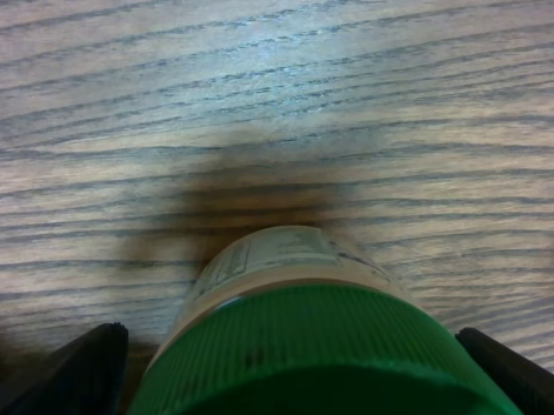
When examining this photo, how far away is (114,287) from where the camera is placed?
126 millimetres

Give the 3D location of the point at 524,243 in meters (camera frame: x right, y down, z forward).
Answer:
(0.085, 0.013, 0.128)

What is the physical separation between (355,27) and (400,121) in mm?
33

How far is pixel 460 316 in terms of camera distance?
0.13 metres

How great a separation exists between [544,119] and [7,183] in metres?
0.17

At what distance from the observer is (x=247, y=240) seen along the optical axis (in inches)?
4.51

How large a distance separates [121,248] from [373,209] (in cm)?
8.3

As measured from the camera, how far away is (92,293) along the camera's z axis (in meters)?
0.13

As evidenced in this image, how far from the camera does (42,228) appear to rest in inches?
4.83

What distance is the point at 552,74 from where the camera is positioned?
12.1 centimetres

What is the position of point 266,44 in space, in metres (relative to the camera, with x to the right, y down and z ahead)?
(-0.003, -0.050, 0.118)

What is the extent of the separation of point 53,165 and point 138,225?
3.1 cm

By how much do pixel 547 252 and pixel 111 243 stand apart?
14.7 centimetres

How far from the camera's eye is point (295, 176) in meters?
0.12

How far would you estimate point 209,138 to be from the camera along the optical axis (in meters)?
0.12

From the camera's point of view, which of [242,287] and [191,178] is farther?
[191,178]

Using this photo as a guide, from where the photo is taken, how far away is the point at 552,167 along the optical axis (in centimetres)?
12.5

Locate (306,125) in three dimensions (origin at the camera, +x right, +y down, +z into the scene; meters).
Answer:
(0.009, -0.026, 0.121)

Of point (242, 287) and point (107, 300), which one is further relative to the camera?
point (107, 300)

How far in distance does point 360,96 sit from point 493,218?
0.06 meters
